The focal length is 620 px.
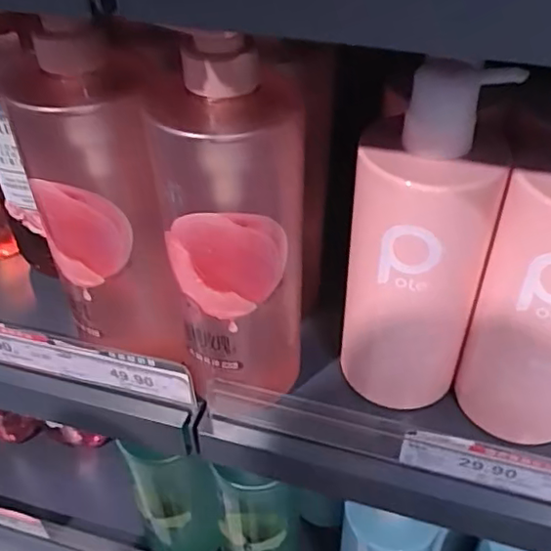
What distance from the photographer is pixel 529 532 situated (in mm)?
365

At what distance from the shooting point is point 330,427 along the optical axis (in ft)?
1.290

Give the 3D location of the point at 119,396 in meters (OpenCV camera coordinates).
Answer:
(-0.108, 0.084, 0.429)

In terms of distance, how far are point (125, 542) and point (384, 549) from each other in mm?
300

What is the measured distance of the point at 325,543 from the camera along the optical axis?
68.3cm

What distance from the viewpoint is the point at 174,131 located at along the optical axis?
0.280 m

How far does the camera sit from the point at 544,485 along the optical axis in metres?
0.353

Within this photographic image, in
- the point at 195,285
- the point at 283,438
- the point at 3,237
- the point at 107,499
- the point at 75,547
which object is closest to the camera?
the point at 195,285

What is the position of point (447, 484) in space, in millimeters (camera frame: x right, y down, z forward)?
(105, 127, 375)

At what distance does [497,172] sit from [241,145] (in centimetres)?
12.9

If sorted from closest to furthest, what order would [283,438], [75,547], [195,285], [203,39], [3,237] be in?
[203,39], [195,285], [283,438], [3,237], [75,547]

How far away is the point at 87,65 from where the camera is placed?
31.0 cm

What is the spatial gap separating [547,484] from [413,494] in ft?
0.254

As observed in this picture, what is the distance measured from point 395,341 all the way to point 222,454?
141mm

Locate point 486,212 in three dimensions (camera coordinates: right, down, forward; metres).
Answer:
(0.106, -0.032, 0.310)

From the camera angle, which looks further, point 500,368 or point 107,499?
point 107,499

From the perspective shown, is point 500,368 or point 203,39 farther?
point 500,368

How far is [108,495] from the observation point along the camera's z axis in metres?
0.804

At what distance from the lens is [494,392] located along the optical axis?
37.8 centimetres

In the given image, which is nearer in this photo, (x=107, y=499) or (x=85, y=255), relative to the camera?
(x=85, y=255)

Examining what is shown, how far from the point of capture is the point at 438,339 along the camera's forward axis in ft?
1.246

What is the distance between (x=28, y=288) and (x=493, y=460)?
1.324 ft

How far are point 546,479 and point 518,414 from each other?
4.6 centimetres
